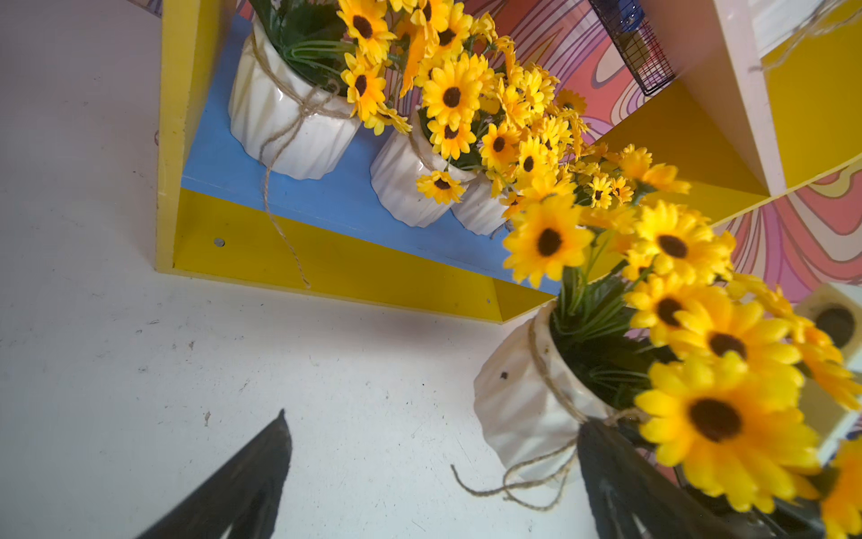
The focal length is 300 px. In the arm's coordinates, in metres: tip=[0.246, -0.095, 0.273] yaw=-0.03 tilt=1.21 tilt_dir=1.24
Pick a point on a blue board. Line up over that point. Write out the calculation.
Blue board: at (336, 205)
Where the gripper would land: (241, 477)
Offset right in the picture ≈ -0.018 m, ignoring height (the point only appears right of the landing spot because of the viewpoint)
Offset up in the picture ≈ 0.185 m
Picture right, in the arm's axes = (cos(yaw), sin(yaw)) = (cos(-0.03), sin(-0.03)) = (1.000, -0.030)
Picture up, in the arm's axes = (-sin(yaw), cos(yaw)) = (0.030, 1.000)
Move = offset right × picture right + offset up × picture up = -0.018 × (1.000, -0.030) + 0.185 × (0.030, 1.000) = (-0.012, 0.186) m
Target = tip + move = (0.246, -0.095) + (-0.012, 0.186) = (0.234, 0.091) m
Length of the move = √((-0.012)² + 0.186²) = 0.186 m
Lined up already (within 0.02 m)? 0.186 ≥ 0.02, so no
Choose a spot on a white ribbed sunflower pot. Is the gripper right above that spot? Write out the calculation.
White ribbed sunflower pot: at (396, 167)
Where the gripper would land: (241, 477)
Offset right in the picture ≈ 0.015 m
Offset up in the picture ≈ 0.216 m
Picture right, in the arm's axes = (cos(yaw), sin(yaw)) = (cos(-0.03), sin(-0.03)) = (1.000, -0.030)
Picture up, in the arm's axes = (-sin(yaw), cos(yaw)) = (0.030, 1.000)
Move = offset right × picture right + offset up × picture up = 0.015 × (1.000, -0.030) + 0.216 × (0.030, 1.000) = (0.021, 0.216) m
Target = tip + move = (0.246, -0.095) + (0.021, 0.216) = (0.267, 0.121) m
Length of the move = √(0.021² + 0.216²) = 0.217 m
Lined up (within 0.02 m)? 0.217 ≥ 0.02, so no
